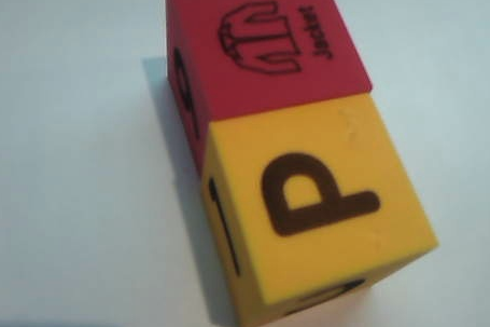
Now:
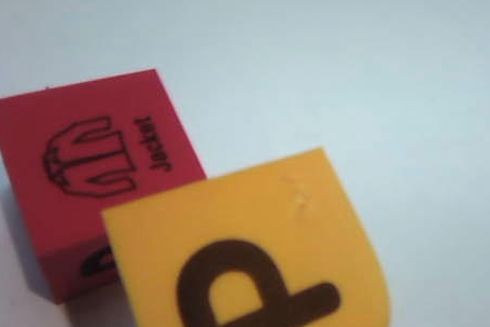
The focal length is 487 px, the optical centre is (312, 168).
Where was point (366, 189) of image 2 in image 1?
[484, 84]
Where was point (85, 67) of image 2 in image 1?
out of view
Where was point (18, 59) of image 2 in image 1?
out of view
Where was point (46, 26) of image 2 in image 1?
out of view
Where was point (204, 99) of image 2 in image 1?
hidden
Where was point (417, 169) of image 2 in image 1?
out of view
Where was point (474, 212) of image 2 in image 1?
out of view
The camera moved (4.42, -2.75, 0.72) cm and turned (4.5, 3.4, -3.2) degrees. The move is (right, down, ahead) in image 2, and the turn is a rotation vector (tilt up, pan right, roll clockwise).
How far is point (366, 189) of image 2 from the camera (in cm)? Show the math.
Same point in image 1: (484, 84)
Lens distortion: small
Corrected for the turn = (484, 84) rotated by (-4.5, -3.4, 3.2) degrees = (454, 133)
Shift in x = 454 - 366 = 88 px
Pixels from centre = 454 - 312 = 142 px
Depth = (focal length * move right - pixels from centre * move ahead) / shift = (487 * 4.42 - 142 * 0.72) / 88 = (2152.54 - 102.24) / 88 = 2050.3 / 88 = 23.3 cm
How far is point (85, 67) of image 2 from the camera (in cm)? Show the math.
Same point in image 1: out of view, so can't triangulate
Depth by eye: about 21.7 cm
